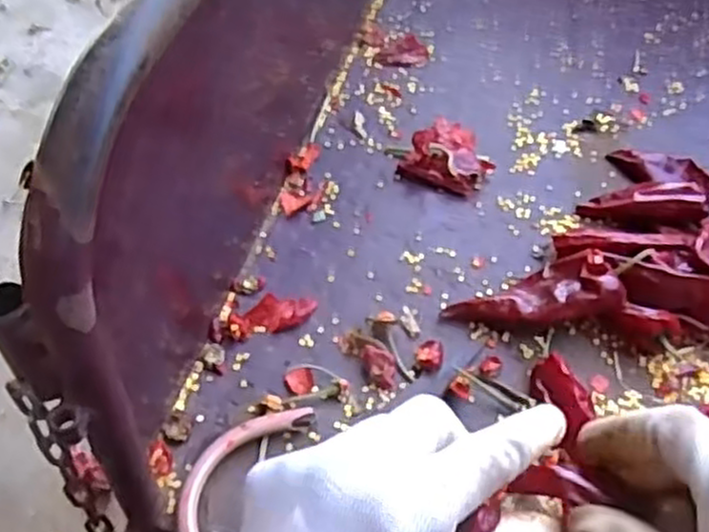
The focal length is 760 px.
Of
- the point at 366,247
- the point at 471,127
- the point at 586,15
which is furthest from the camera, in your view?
the point at 586,15

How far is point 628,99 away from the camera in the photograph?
588 millimetres

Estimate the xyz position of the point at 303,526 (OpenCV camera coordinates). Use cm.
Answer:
(-1.7, 8.7, 25.2)

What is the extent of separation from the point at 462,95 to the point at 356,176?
0.12 metres

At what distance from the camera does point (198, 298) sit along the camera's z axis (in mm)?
444

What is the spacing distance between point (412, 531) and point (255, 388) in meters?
0.20

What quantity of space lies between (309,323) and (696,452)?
0.24 meters

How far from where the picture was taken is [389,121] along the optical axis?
1.843ft

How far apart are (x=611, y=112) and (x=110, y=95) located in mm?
442

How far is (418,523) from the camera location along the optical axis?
0.24m

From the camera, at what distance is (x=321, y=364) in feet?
1.42

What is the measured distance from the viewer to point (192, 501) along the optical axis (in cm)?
36.5

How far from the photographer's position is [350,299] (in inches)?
18.09

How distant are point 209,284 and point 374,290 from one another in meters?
0.10

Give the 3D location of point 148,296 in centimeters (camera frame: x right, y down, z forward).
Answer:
(-11.5, 1.7, 42.6)

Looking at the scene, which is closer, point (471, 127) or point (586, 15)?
point (471, 127)

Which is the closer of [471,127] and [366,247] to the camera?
[366,247]

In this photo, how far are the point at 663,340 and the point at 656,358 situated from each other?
1.7 centimetres

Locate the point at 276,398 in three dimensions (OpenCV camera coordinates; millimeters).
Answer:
(-41, 71, 408)

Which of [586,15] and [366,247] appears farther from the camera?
[586,15]

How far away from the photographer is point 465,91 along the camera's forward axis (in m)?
0.59

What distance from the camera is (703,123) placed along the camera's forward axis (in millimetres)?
573

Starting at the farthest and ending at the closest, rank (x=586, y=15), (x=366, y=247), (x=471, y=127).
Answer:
1. (x=586, y=15)
2. (x=471, y=127)
3. (x=366, y=247)
